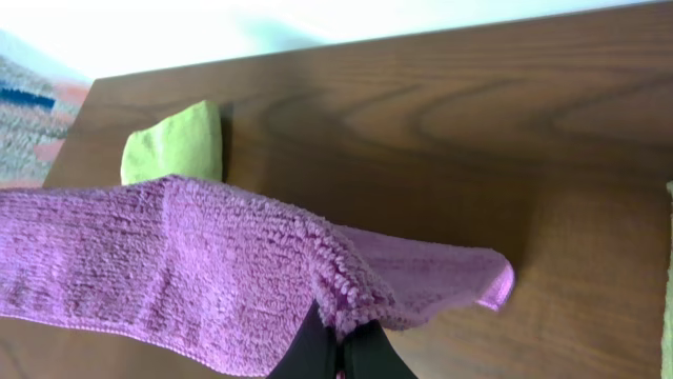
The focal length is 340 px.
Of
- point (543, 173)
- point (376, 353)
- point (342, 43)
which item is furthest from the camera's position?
point (342, 43)

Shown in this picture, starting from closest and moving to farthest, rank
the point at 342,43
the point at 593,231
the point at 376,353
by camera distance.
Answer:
the point at 376,353, the point at 593,231, the point at 342,43

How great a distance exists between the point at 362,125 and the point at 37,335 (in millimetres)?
627

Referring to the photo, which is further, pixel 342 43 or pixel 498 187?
pixel 342 43

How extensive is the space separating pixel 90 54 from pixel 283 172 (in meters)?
0.606

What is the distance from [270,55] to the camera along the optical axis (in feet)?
1.591

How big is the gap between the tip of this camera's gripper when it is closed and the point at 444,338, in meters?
0.196

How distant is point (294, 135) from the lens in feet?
1.327

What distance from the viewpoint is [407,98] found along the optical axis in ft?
1.121

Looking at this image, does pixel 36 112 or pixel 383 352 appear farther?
pixel 36 112

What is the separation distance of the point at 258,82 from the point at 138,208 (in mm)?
337

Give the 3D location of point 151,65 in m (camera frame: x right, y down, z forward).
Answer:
(-0.351, -0.236, 0.656)

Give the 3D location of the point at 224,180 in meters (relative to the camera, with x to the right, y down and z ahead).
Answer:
(-0.141, -0.010, 0.442)

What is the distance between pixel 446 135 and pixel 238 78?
1.095ft

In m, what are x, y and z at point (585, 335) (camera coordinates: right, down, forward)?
(0.160, 0.094, 0.214)

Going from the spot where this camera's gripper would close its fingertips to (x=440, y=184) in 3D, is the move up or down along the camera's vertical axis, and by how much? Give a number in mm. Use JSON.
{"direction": "up", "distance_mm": 38}

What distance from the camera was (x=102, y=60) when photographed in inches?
28.09

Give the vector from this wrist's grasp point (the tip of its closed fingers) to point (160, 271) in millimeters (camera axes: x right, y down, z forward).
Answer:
(-87, 7, 76)

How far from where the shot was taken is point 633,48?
0.835 feet

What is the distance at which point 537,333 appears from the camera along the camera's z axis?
227 mm

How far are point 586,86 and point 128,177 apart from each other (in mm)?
527

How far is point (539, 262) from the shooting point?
239 mm

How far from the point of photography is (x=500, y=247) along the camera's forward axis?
25.5 centimetres

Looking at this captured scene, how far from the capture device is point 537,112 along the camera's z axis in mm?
274

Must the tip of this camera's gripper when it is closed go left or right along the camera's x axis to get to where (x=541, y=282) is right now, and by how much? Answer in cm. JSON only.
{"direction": "right", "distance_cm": 14.5}

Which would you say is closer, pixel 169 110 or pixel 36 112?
pixel 169 110

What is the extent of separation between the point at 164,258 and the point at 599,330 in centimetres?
26.1
